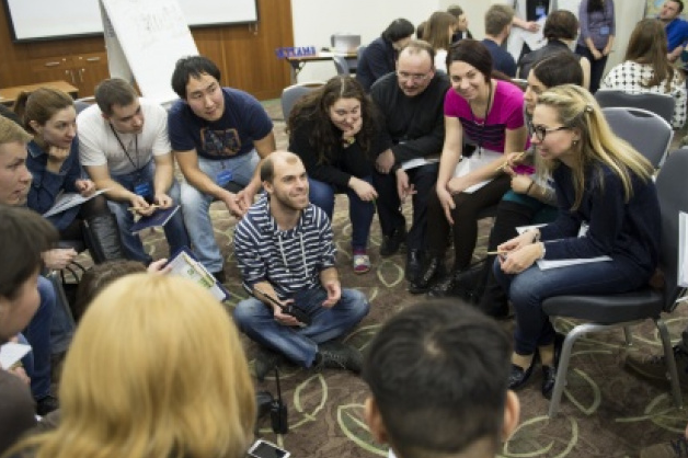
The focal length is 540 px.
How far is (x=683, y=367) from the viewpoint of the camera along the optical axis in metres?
2.09

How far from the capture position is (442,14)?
13.6ft

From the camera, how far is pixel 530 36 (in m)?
5.28

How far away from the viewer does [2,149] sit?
1919 mm

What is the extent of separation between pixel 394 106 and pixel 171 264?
1.55 m

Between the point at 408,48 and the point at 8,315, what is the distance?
7.57 feet

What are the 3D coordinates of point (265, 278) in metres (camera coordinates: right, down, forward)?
(-0.33, 0.21, 2.26)

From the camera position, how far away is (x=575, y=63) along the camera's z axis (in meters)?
2.33

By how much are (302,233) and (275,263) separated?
17 cm

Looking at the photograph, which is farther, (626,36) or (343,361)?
(626,36)

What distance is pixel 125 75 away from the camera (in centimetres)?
414

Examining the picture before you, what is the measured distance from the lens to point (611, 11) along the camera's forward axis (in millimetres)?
5104

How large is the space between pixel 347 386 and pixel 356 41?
5015 mm

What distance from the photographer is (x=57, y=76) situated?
5.76 metres

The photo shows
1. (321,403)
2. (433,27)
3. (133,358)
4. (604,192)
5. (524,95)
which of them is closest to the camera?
(133,358)

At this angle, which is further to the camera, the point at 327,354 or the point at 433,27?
the point at 433,27

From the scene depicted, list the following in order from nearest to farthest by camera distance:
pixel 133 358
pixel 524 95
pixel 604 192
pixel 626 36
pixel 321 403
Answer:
pixel 133 358 → pixel 604 192 → pixel 321 403 → pixel 524 95 → pixel 626 36

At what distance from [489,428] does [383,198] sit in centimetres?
234

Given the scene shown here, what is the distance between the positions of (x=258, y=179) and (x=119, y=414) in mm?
2237

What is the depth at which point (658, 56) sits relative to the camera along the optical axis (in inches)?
130

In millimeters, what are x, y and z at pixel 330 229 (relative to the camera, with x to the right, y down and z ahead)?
(-59, 2, 2330)

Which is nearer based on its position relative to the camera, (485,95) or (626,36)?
(485,95)

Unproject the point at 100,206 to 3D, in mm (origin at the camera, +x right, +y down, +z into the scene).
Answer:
(-1157, -107, 2571)
